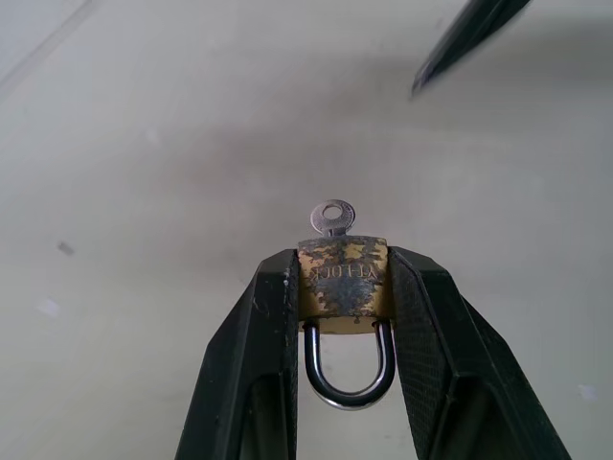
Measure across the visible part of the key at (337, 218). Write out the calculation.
True size ≈ 1.2 cm
Edges: (310, 218), (354, 218)
Size in the image = 354 − 310 = 44 px
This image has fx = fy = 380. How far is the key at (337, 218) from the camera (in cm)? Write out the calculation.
Distance = focal length × true size / size in the image = 380 × 1.2 / 44 = 10.4 cm
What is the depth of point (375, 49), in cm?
21.3
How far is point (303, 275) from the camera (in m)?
0.094
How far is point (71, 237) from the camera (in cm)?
14.4
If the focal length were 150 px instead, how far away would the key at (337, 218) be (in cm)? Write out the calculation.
Distance = focal length × true size / size in the image = 150 × 1.2 / 44 = 4.1 cm
